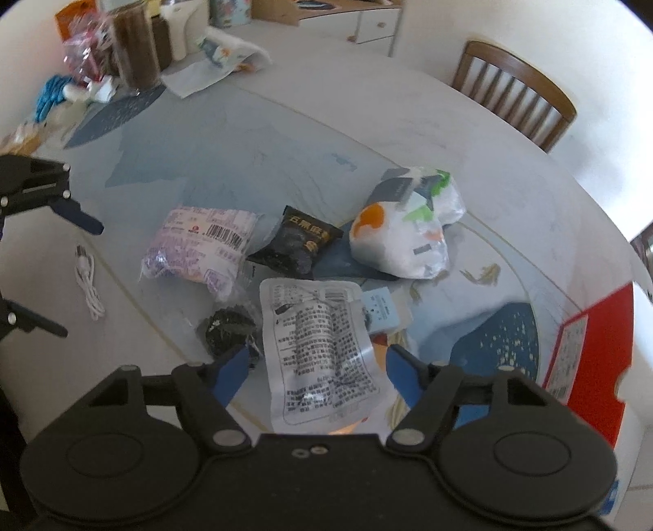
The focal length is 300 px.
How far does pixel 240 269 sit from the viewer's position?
218mm

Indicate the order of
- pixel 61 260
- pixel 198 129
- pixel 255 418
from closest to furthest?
pixel 255 418, pixel 61 260, pixel 198 129

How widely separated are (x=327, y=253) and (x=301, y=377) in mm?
114

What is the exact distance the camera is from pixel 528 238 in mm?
269

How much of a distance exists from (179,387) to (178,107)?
38.8cm

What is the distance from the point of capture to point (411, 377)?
0.327 feet

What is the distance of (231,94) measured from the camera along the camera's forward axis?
0.324 metres

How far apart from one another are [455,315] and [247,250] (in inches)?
6.85

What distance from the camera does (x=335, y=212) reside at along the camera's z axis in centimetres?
25.6

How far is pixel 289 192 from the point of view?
10.19 inches

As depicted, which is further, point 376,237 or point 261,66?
point 261,66

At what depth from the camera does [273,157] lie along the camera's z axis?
27.5cm

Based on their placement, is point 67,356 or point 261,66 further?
point 261,66

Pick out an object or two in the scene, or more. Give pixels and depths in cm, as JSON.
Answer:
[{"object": "black snack packet", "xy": [298, 245], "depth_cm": 21.8}, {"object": "purple-print bag", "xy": [200, 245], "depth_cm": 19.9}, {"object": "white plastic bag", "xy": [400, 241], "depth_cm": 21.4}]

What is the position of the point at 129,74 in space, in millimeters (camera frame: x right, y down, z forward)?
(-285, -314, 302)

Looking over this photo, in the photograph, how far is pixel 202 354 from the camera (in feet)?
0.639

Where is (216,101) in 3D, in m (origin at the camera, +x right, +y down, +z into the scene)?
(-0.131, -0.235, 0.320)
